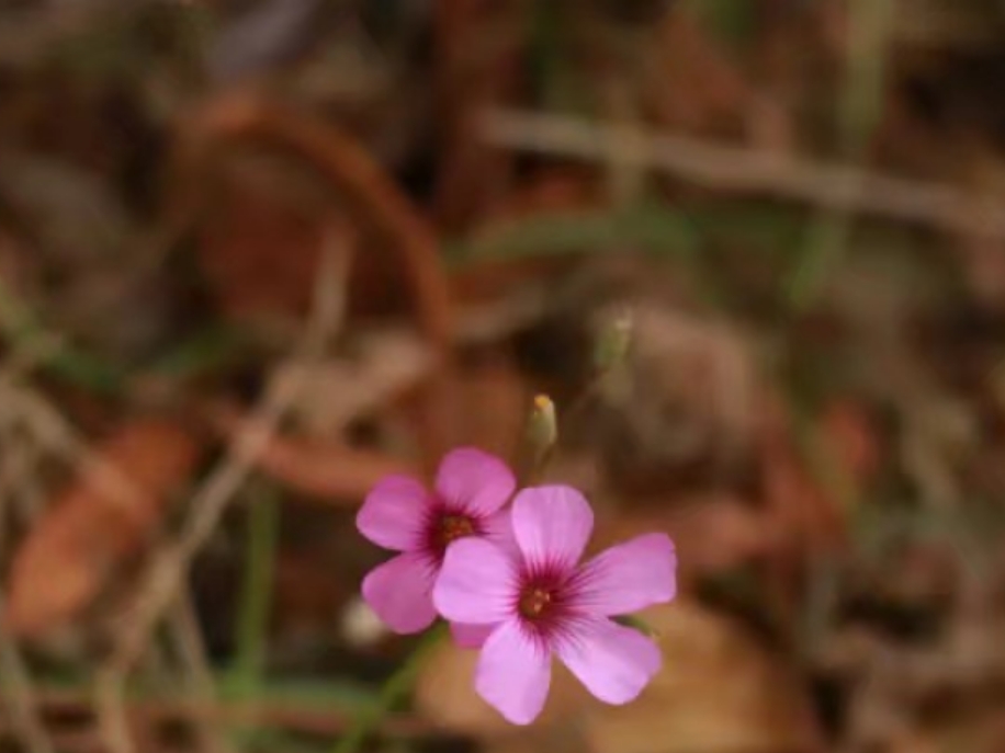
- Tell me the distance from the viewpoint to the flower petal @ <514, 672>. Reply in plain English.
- Close to 23.5 centimetres.
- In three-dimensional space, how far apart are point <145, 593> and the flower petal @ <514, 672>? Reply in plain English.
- Roughly 10.7 centimetres in a straight line.
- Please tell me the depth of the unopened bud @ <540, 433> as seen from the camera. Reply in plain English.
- It's about 24.0 centimetres away.
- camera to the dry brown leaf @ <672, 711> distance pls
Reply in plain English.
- The dry brown leaf @ <672, 711> sits about 33.2 centimetres away.
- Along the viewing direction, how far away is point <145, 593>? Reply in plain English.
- Roughly 33.3 centimetres from the viewpoint.
